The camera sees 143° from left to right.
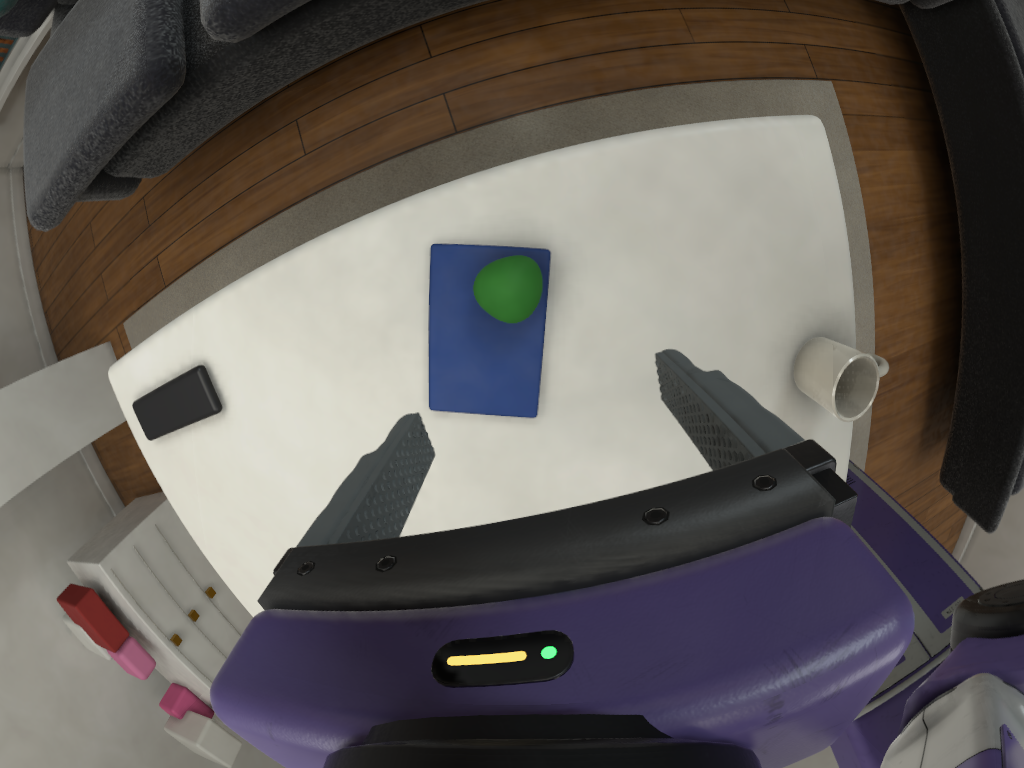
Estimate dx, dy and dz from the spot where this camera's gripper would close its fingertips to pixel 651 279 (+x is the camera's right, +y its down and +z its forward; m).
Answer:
(0.106, -0.100, 0.144)

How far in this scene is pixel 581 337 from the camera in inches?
13.72

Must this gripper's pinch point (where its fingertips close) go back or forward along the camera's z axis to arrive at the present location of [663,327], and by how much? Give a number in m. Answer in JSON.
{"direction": "forward", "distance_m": 0.157}

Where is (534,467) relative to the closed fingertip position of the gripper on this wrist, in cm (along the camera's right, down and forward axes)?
(0.9, 7.1, 20.9)

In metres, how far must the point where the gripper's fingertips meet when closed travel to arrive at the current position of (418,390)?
0.211

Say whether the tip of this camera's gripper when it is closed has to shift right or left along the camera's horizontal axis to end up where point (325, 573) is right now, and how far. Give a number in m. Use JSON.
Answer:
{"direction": "left", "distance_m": 0.051}

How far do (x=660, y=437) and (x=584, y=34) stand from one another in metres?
1.127

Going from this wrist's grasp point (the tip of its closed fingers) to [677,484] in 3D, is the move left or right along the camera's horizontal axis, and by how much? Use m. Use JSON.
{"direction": "right", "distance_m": 0.018}

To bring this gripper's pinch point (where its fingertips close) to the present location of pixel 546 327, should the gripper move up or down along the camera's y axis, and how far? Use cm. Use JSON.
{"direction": "up", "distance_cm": 5.9}

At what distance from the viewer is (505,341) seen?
0.344m

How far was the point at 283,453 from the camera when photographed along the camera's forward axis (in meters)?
0.403

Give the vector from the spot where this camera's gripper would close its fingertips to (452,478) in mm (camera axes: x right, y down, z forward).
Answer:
(-73, 85, 217)

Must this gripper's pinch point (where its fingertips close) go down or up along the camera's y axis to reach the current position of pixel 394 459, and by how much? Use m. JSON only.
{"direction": "down", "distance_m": 0.019}

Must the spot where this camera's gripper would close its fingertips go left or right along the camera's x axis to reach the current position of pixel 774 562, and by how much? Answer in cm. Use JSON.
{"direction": "right", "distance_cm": 2.3}

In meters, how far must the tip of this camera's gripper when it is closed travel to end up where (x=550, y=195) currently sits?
0.207

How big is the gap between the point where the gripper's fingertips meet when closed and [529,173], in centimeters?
21.7

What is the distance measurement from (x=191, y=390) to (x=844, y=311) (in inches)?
28.29

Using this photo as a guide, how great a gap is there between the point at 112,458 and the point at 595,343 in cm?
250.1

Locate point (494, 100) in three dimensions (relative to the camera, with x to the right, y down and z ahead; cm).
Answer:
(-4.7, -76.6, 92.2)

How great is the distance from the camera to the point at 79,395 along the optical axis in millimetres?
995
